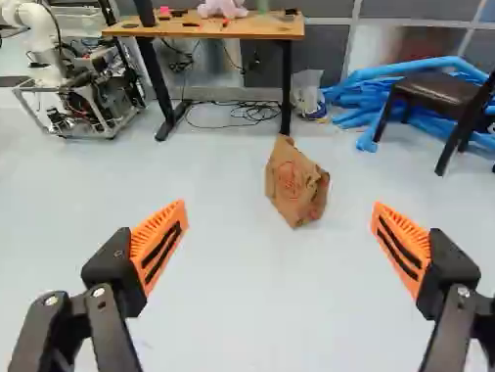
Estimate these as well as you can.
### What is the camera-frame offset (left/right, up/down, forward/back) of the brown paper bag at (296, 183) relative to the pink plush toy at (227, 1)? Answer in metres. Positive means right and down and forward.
(+0.375, +1.009, -0.226)

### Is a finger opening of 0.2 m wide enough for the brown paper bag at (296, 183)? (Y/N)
N

